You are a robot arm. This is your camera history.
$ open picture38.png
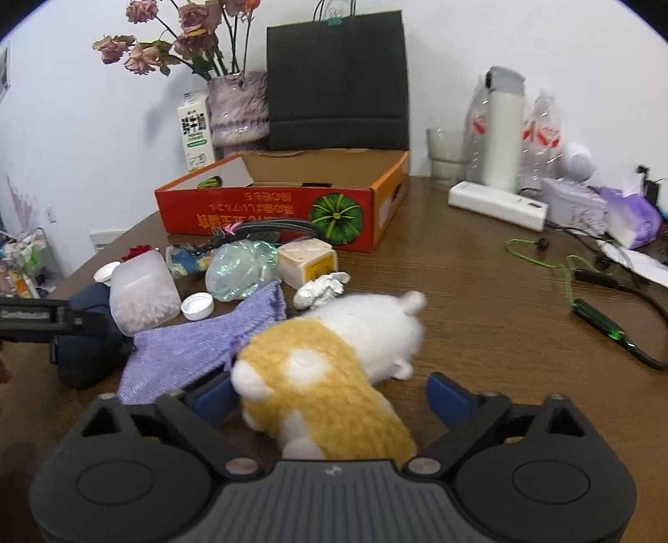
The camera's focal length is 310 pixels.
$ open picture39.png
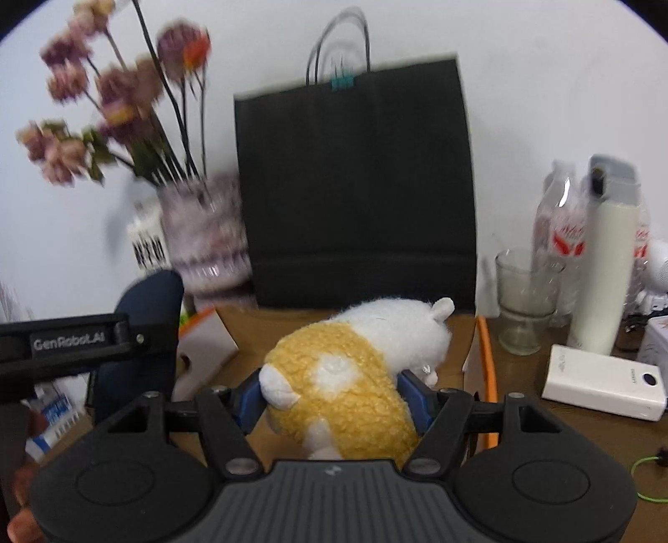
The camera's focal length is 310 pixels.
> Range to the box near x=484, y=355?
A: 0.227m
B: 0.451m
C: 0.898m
A
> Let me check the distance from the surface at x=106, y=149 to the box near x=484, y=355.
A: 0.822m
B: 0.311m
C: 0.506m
C
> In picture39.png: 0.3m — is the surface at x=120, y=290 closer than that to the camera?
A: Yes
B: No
B
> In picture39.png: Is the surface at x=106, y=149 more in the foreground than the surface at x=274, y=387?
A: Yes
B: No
B
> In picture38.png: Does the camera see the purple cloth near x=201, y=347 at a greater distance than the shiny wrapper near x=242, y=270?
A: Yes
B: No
B
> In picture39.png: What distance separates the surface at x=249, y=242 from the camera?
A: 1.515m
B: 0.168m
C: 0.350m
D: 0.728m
C
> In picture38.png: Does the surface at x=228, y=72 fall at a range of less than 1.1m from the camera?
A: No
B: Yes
B
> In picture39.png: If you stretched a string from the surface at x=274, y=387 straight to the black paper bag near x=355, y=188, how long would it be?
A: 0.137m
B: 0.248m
B
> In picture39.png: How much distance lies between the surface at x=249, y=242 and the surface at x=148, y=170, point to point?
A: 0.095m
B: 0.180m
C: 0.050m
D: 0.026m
B
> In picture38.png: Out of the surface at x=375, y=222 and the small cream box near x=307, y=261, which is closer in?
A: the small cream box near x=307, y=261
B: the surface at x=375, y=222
A
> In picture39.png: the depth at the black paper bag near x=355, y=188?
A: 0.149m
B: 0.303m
B
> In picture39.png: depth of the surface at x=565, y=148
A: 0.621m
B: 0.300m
B
